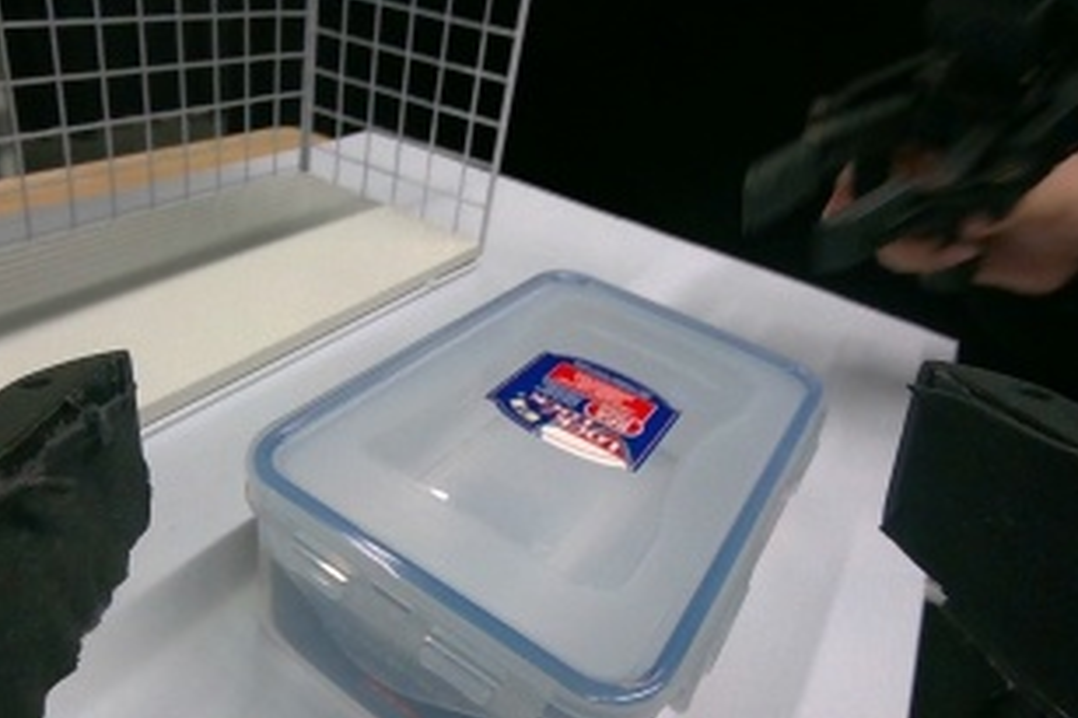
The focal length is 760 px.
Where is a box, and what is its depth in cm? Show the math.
Location: (544, 464)
Endpoints: (290, 413), (734, 621)
Span in the image = sqrt((734 - 290)**2 + (621 - 413)**2) = 490 px
True span ~ 13.0 cm
Distance from the camera = focal length * true span / span in the image = 760 * 13.0 / 490 = 20.2 cm
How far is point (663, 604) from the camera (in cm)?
17.8
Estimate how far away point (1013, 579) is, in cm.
7.2
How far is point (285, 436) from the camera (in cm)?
21.0
